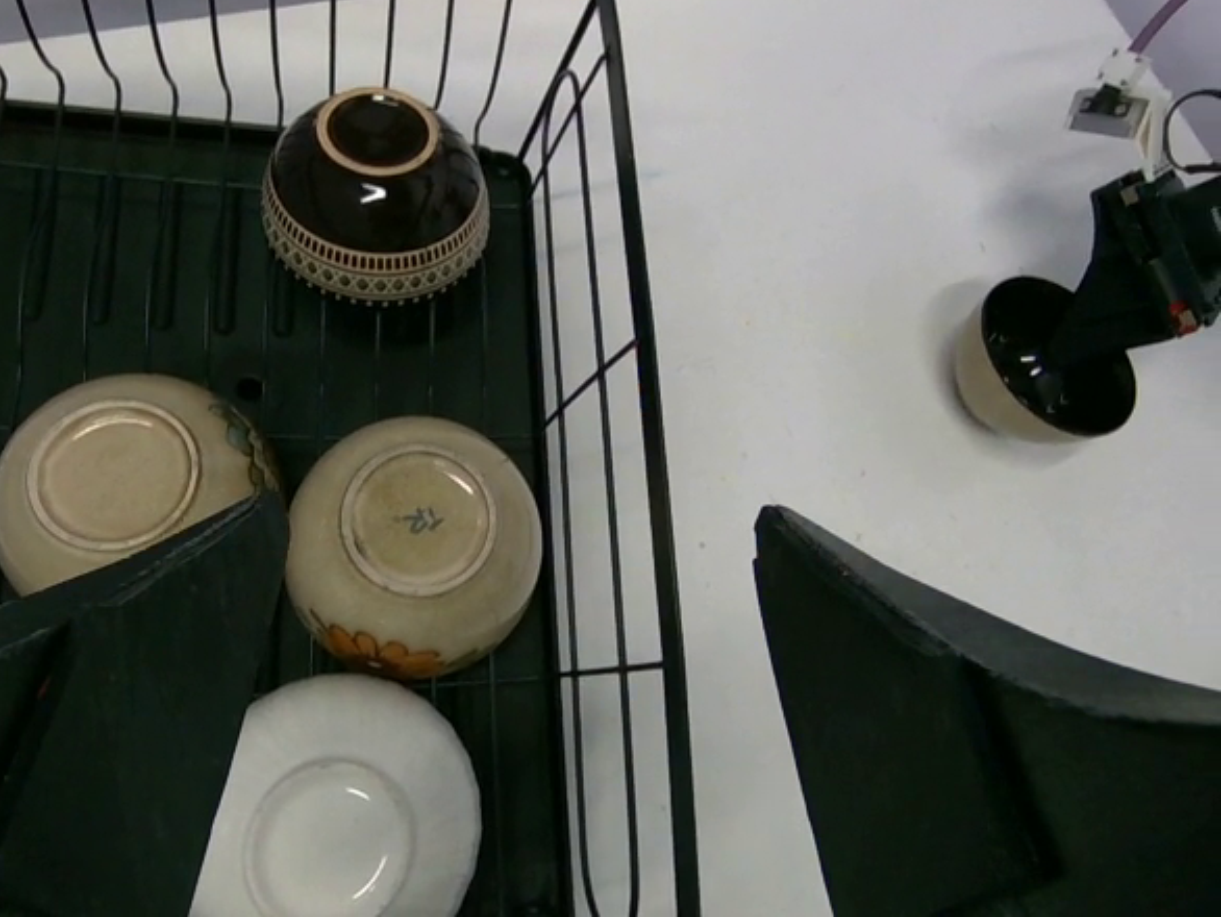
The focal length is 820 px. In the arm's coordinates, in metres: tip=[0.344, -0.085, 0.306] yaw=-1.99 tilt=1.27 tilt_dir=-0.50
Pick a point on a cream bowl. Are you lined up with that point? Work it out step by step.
Cream bowl: pixel (413, 567)
Where the gripper would land if it went straight down: (427, 637)
Error right in the picture ≈ -0.007 m
Error up in the picture ≈ 0.024 m
Picture right, in the arm's axes = (cos(yaw), sin(yaw)) = (cos(-1.99), sin(-1.99)) = (-0.407, -0.913)
Picture up, in the arm's axes = (-sin(yaw), cos(yaw)) = (0.913, -0.407)
Move = error right * picture right + error up * picture up = -0.007 * (-0.407, -0.913) + 0.024 * (0.913, -0.407) = (0.025, -0.003) m
Goal = tip + move = (0.344, -0.085) + (0.025, -0.003) = (0.369, -0.088) m
Distance to move = sqrt(0.025^2 + (-0.003)^2) = 0.025 m
Lined up (within 0.02 m)? 0.025 >= 0.02, so no
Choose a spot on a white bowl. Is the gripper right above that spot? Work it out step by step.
White bowl: pixel (126, 459)
Where the gripper would land if it went straight down: (427, 637)
Error right in the picture ≈ -0.116 m
Error up in the picture ≈ 0.058 m
Picture right, in the arm's axes = (cos(yaw), sin(yaw)) = (cos(-1.99), sin(-1.99)) = (-0.407, -0.913)
Picture up, in the arm's axes = (-sin(yaw), cos(yaw)) = (0.913, -0.407)
Move = error right * picture right + error up * picture up = -0.116 * (-0.407, -0.913) + 0.058 * (0.913, -0.407) = (0.100, 0.082) m
Goal = tip + move = (0.344, -0.085) + (0.100, 0.082) = (0.444, -0.003) m
Distance to move = sqrt(0.100^2 + 0.082^2) = 0.129 m
Lined up (within 0.02 m)? 0.129 >= 0.02, so no
